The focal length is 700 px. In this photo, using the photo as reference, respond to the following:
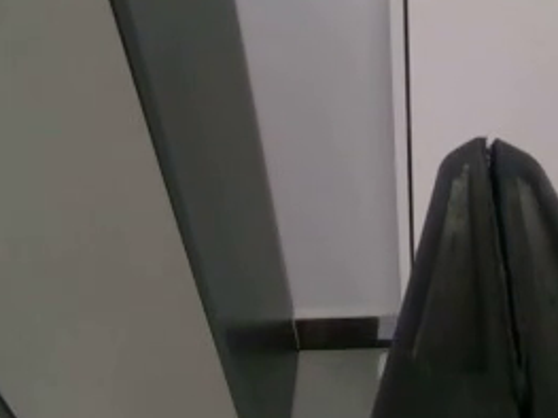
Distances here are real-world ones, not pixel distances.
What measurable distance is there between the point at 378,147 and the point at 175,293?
12.04 inches

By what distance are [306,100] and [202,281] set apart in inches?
10.22

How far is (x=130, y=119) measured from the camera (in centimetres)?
53.1

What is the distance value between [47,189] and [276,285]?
394 mm

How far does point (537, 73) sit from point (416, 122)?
91 millimetres

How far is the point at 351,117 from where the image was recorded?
31.25 inches

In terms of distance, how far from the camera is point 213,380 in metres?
0.72

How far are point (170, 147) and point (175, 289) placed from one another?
0.15m

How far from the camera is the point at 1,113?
0.54 metres

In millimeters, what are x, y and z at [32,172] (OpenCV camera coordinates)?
(-180, -28, 573)

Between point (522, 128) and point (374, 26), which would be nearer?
point (522, 128)

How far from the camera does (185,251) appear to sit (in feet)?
2.00

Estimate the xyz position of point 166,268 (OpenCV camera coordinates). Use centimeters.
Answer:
(-9.1, 5.0, 62.3)

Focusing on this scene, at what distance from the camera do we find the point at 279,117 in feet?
2.65

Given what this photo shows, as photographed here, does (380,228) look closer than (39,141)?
No

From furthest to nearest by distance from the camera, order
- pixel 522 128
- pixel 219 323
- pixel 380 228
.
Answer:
1. pixel 380 228
2. pixel 219 323
3. pixel 522 128

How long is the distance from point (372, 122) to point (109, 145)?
0.34 meters

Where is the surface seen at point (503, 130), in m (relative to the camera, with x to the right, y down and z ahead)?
(0.160, -0.056, 0.474)

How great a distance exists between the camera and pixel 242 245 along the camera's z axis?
75.4 centimetres

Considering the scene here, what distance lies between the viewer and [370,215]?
0.89m

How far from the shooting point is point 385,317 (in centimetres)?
99.9

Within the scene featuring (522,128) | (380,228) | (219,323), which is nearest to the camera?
(522,128)
